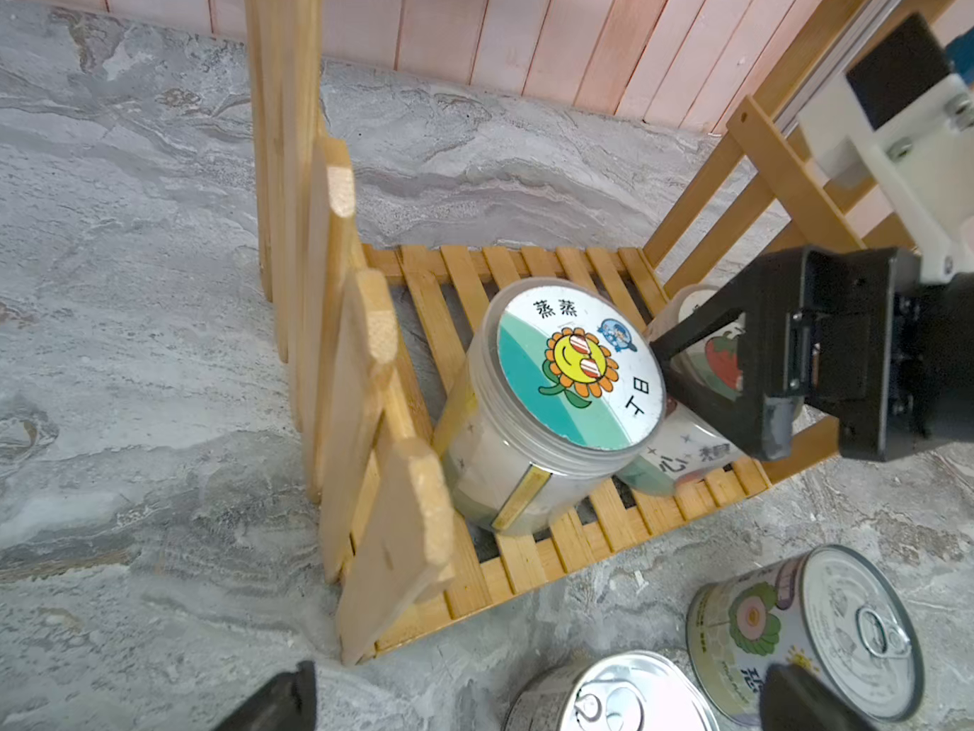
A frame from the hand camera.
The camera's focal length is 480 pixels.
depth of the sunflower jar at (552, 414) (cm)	17.2
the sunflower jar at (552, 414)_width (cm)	7.4
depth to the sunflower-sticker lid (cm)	18.9
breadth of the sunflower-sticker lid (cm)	7.4
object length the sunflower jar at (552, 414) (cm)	11.1
